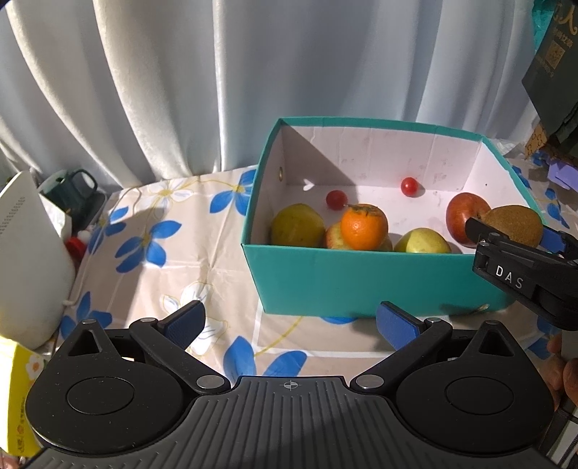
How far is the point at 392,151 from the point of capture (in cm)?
32.9

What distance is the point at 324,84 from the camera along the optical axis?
0.355m

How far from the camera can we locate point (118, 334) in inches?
3.16

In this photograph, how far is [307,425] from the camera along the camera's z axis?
0.048 metres

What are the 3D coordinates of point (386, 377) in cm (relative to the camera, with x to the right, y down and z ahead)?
(2.6, 3.7, 6.2)

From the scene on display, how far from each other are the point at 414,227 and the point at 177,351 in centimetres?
32.0

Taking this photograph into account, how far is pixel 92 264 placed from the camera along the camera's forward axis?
1.047ft

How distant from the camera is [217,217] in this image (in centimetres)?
35.8

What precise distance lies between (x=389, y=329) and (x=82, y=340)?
128 millimetres

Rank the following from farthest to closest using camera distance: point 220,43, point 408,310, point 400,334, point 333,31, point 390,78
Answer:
1. point 390,78
2. point 333,31
3. point 220,43
4. point 408,310
5. point 400,334

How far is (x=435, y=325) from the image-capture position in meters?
0.085

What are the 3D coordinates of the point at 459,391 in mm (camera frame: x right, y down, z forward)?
(44, 40, 51)

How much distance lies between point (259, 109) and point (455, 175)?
0.305 meters

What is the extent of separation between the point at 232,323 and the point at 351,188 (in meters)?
0.244

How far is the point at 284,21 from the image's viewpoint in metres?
0.262

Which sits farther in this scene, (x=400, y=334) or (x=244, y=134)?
(x=244, y=134)

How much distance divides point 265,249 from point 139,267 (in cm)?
22.3

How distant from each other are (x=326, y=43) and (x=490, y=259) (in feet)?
1.109

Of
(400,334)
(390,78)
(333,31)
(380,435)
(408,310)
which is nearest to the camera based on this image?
(380,435)

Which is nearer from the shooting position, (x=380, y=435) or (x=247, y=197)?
(x=380, y=435)

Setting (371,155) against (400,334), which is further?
(371,155)

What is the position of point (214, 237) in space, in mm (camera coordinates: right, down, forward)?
(-95, -1, 334)

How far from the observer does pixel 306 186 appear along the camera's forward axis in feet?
1.261
